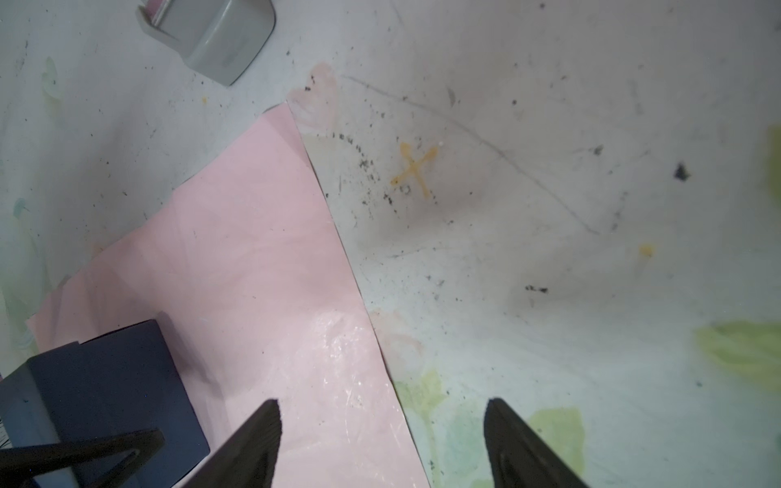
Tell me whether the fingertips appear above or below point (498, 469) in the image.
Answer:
Above.
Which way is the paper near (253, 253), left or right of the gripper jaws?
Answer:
Left.
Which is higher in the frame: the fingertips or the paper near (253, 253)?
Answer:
The paper near (253, 253).
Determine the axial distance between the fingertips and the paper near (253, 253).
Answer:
10.5cm.
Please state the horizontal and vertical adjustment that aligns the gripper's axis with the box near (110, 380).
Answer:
Left 20.9cm and down 8.5cm.
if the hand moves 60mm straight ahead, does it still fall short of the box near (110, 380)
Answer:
Yep.
